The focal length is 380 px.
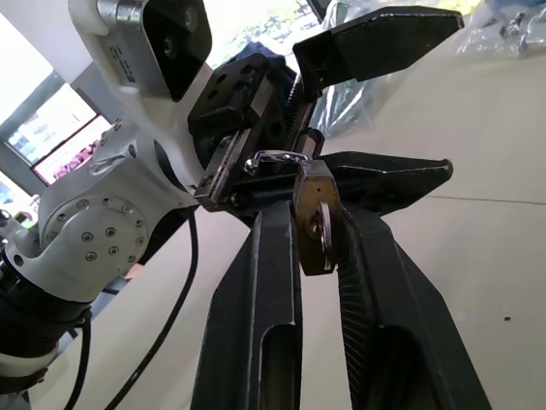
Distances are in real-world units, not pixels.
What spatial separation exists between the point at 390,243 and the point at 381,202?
2.01 inches

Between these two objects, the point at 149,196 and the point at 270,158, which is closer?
the point at 270,158

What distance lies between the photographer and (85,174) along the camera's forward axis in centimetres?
19.0

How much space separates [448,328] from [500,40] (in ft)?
1.420

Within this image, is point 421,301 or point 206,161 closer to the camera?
point 421,301

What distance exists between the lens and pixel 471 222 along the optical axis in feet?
0.868

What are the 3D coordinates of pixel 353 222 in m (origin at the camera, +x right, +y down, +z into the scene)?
(0.017, 0.004, 0.082)

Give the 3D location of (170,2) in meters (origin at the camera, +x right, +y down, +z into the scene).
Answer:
(-0.034, -0.067, 0.124)

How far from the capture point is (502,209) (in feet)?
0.841

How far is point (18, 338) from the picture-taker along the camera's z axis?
194 millimetres

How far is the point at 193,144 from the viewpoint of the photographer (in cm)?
15.2

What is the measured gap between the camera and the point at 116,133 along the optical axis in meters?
0.195

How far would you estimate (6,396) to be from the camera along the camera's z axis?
0.673 feet

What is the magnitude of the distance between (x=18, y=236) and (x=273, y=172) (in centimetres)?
14.0

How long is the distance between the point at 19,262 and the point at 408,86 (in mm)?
446

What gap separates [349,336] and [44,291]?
17.8 cm

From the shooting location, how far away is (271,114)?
0.155 metres

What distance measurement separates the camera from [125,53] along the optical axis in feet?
0.398

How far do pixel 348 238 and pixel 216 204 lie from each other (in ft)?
0.201

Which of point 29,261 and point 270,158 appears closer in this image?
point 270,158

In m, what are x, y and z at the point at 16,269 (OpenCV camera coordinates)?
(-0.125, 0.032, 0.188)

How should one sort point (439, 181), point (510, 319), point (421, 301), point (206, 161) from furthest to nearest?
point (510, 319) → point (206, 161) → point (439, 181) → point (421, 301)

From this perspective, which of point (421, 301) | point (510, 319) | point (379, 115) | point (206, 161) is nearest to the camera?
point (421, 301)
